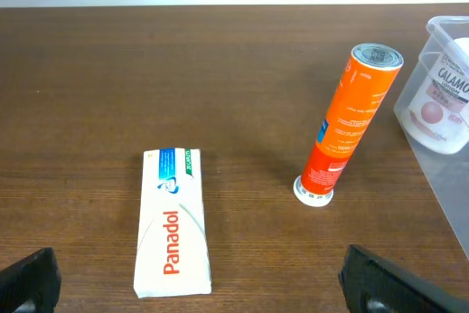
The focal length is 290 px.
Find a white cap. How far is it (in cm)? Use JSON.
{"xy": [315, 200], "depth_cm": 25.8}
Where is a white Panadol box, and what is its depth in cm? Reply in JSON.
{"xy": [173, 266], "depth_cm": 19.8}
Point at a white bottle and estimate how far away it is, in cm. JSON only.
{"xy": [446, 114], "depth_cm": 26.5}
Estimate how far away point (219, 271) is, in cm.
22.3
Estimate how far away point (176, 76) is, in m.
0.397
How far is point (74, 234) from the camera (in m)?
0.244
